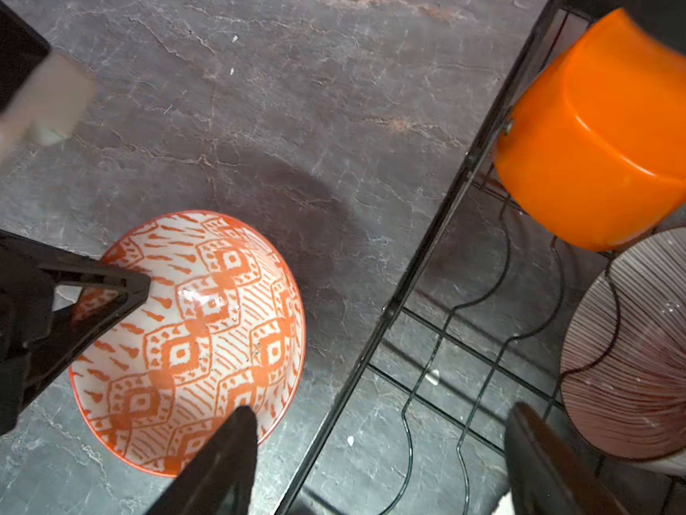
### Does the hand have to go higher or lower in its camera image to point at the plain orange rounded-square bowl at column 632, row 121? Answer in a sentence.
Nudge it up.

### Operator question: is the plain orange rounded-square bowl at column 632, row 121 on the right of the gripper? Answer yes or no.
Yes.

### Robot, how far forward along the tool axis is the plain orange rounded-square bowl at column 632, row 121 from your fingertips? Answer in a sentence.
It's 11.8 centimeters.

